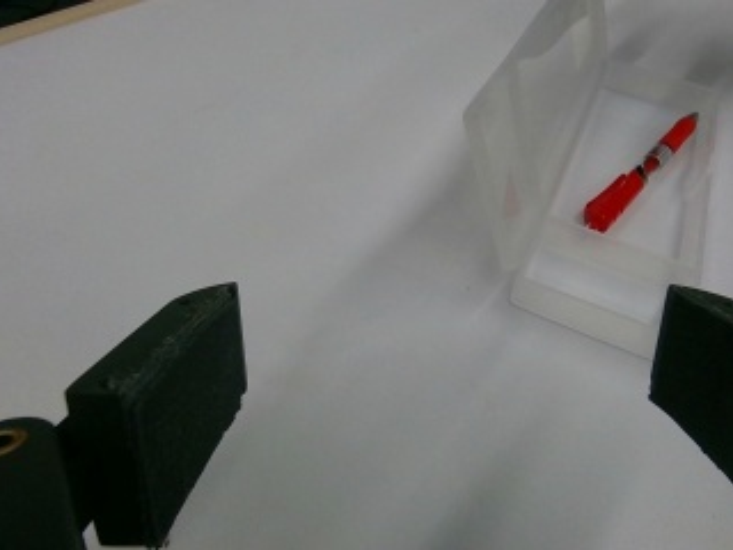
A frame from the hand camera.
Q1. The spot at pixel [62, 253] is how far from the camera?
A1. 24.0 centimeters

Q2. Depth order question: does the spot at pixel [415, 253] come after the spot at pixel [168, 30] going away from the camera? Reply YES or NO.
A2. NO

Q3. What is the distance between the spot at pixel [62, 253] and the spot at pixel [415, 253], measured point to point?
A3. 16.3 centimeters

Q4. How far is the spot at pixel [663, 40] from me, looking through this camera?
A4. 38.4 centimeters

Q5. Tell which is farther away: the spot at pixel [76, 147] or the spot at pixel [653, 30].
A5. The spot at pixel [653, 30]

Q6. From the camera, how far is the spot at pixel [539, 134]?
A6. 22.8 centimeters

